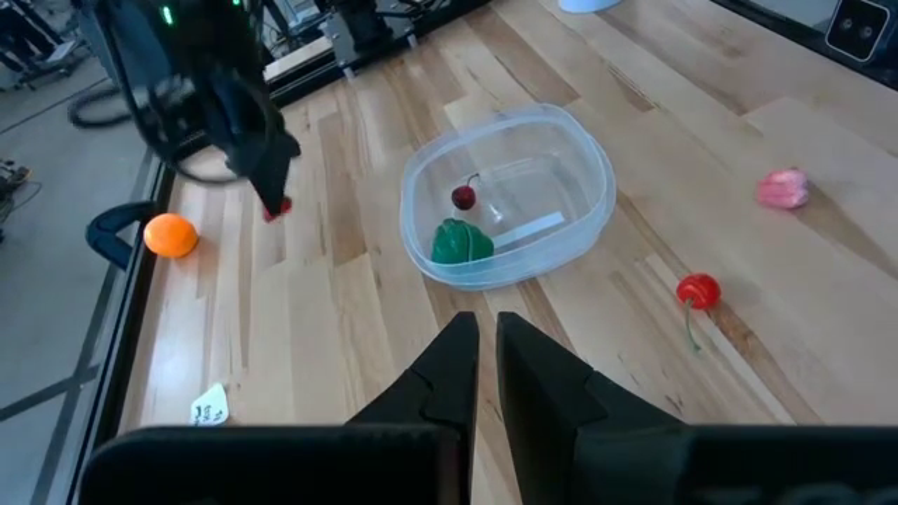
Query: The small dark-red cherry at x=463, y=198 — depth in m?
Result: 0.411 meters
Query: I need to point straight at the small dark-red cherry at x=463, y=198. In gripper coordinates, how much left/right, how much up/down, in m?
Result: left: 0.001 meters, down: 0.036 meters
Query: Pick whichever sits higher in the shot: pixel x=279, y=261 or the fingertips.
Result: pixel x=279, y=261
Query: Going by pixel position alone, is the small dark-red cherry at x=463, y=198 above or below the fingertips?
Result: above
